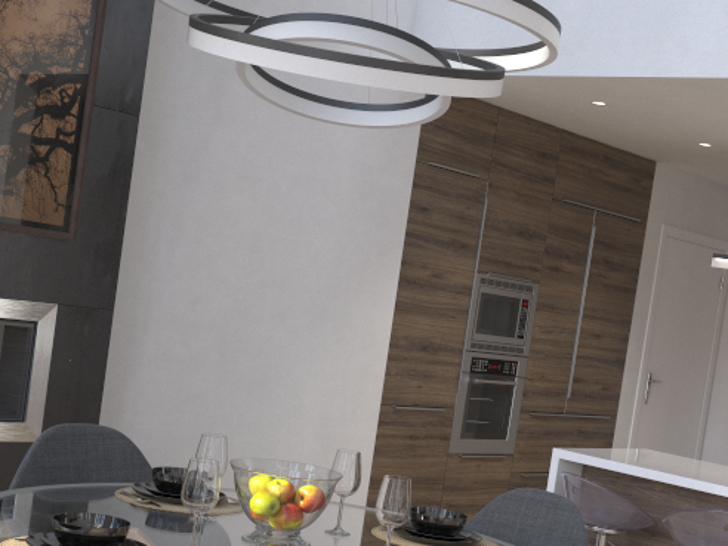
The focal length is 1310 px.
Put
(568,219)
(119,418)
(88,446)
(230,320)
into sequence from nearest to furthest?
(88,446) < (119,418) < (230,320) < (568,219)

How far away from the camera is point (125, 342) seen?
5.54 meters

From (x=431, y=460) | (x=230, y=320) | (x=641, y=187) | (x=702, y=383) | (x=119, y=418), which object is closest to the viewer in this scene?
(x=119, y=418)

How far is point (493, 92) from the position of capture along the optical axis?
3.11m

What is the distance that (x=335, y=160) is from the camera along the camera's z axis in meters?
6.29

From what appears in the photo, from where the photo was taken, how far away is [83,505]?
11.1 ft

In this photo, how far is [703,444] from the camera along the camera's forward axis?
30.1ft

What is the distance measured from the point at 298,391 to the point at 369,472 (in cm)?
70

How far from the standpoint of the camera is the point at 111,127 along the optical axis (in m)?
5.02

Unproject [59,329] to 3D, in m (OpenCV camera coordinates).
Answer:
(-1.11, 0.21, 4.94)

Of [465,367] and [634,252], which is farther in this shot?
[634,252]

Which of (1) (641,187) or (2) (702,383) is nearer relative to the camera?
(1) (641,187)

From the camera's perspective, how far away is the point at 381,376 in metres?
6.66

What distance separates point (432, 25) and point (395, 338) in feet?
5.10

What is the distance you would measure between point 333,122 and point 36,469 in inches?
53.7

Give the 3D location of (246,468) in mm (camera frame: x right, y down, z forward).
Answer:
(-294, 491, 3308)

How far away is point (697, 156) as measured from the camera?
25.5ft

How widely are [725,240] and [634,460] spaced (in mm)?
3827

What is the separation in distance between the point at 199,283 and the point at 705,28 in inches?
94.5

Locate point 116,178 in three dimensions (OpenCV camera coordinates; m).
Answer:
(-0.91, -0.35, 5.05)

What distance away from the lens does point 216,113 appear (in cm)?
577

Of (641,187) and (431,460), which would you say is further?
(641,187)

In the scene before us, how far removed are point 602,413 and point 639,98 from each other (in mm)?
2646
